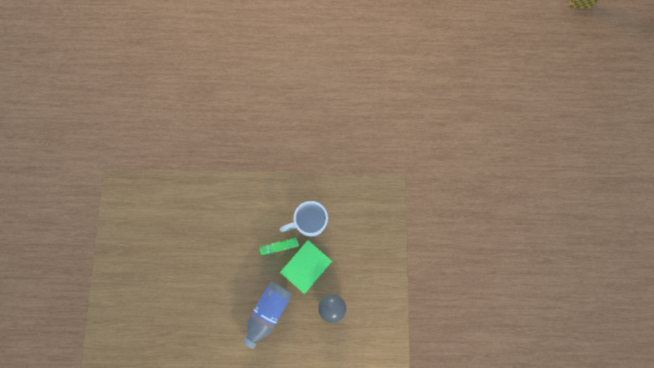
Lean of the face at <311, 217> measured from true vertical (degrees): 90
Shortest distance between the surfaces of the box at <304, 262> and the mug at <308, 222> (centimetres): 1
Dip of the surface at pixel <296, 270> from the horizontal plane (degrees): 0
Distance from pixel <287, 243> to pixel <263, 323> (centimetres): 19
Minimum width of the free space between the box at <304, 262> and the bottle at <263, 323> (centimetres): 2
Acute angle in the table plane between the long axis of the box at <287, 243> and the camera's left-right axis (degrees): 15
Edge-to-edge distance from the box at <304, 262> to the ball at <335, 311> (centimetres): 4
